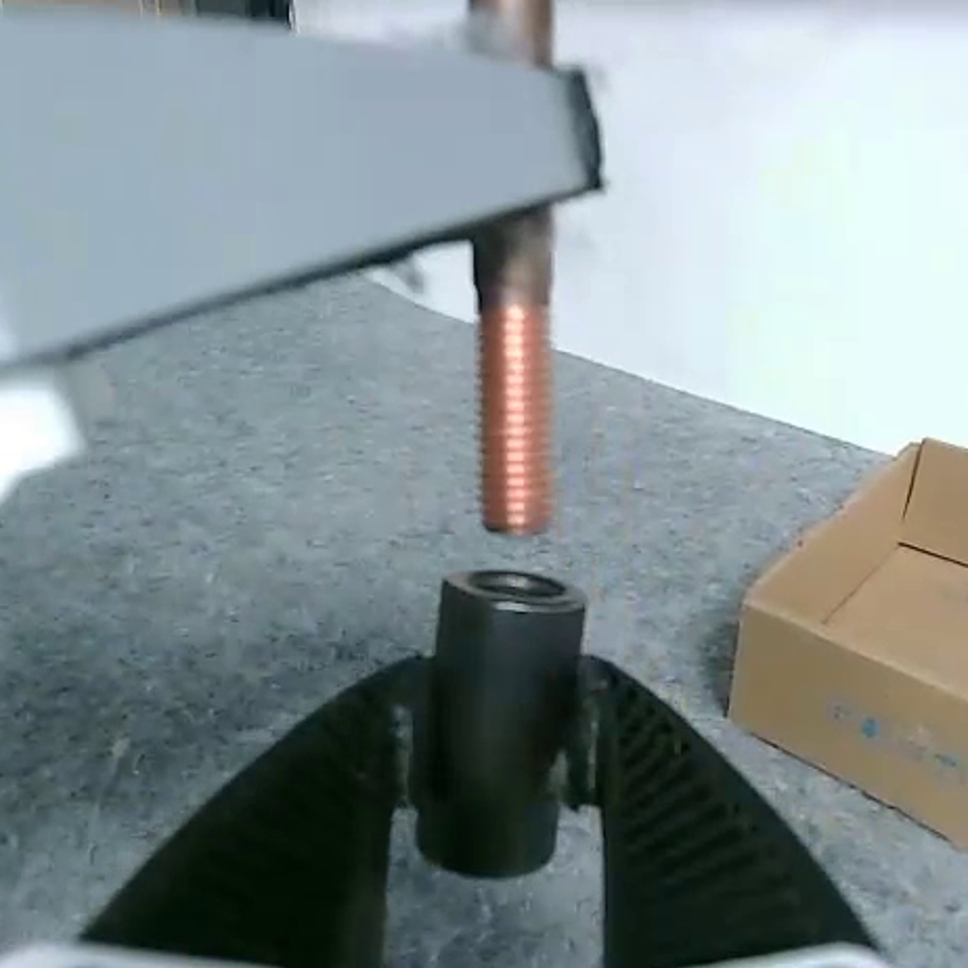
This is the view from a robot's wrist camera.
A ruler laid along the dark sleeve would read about 4.0 centimeters.
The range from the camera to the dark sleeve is 12.0 centimeters.
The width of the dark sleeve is 2.4 centimeters.
